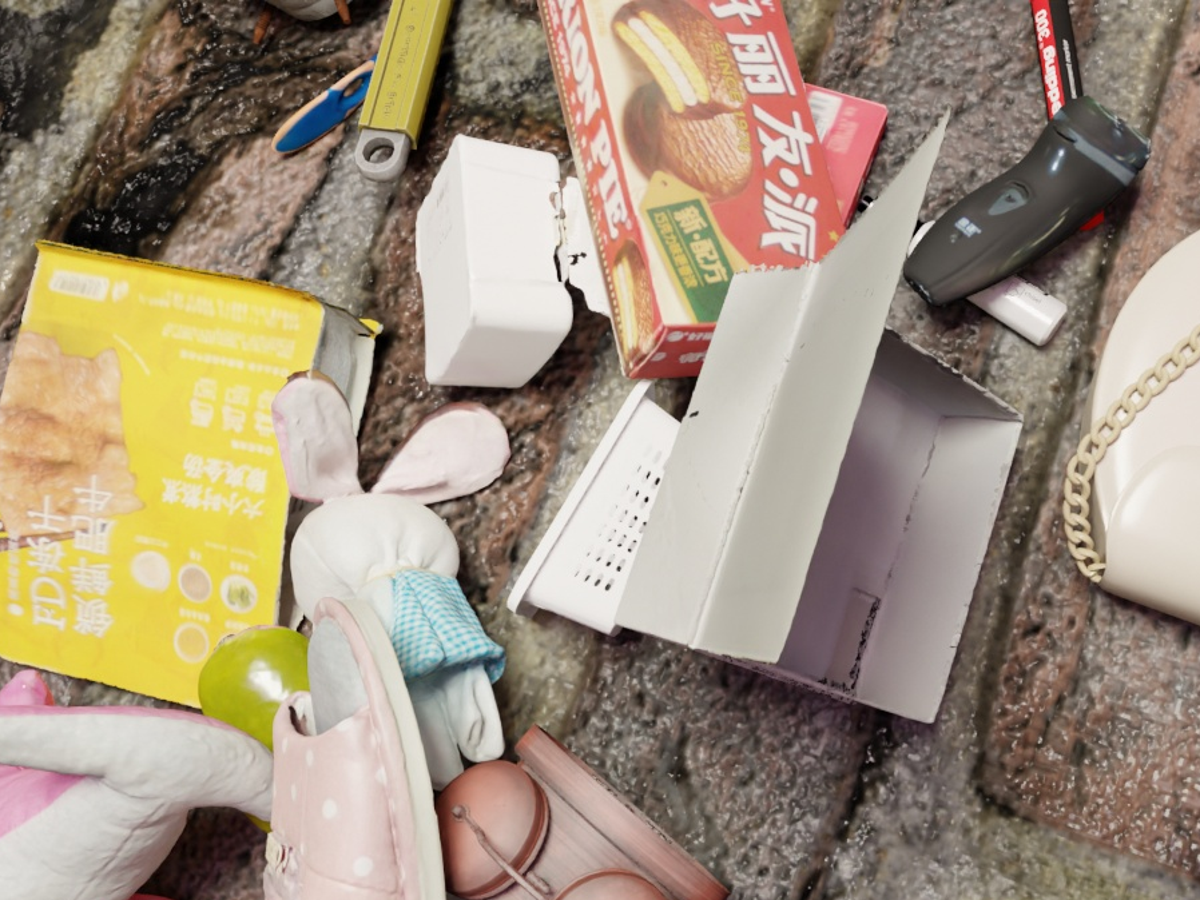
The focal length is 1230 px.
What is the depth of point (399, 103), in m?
0.714
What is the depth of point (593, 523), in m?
0.590
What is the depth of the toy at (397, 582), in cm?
60.3
